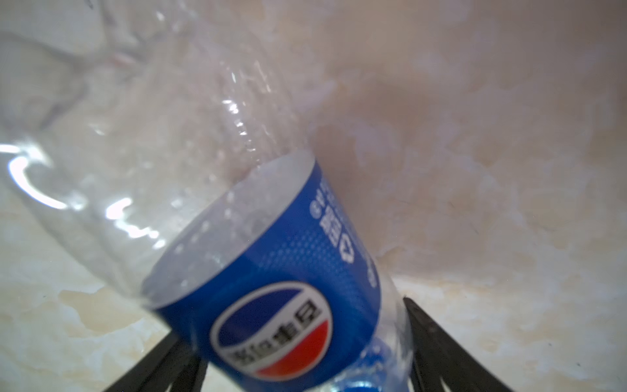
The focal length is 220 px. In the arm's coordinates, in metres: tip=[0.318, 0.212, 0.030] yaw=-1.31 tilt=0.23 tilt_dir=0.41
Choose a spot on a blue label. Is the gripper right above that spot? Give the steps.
Blue label: at (295, 321)
Where the gripper would land: (303, 281)
Gap right in the picture ≈ -0.001 m
Gap up in the picture ≈ 0.029 m, after correcting for the viewing angle (in raw pixels, the point is below the landing spot)
Picture right, in the arm's axes = (cos(yaw), sin(yaw)) = (cos(-1.31), sin(-1.31)) = (0.258, -0.966)
Picture up, in the arm's axes = (-sin(yaw), cos(yaw)) = (0.966, 0.258)
Move = gap right * picture right + gap up * picture up = -0.001 * (0.258, -0.966) + 0.029 * (0.966, 0.258) = (0.028, 0.008) m
New position = tip + move = (0.318, 0.212) + (0.028, 0.008) = (0.346, 0.220) m
Distance to move = sqrt(0.028^2 + 0.008^2) = 0.029 m
Lined up (within 0.02 m)? 0.029 >= 0.02, so no
